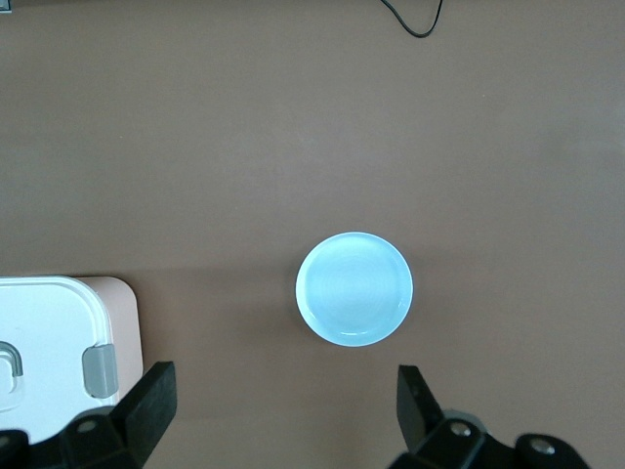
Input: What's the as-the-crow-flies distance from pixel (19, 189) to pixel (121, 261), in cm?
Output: 19.8 cm.
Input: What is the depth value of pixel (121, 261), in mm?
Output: 609 mm.
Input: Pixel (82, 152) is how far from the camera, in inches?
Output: 23.4 in.
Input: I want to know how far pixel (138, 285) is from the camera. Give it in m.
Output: 0.613 m.
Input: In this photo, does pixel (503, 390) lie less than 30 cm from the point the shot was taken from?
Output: No.
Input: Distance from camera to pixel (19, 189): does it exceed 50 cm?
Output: Yes.
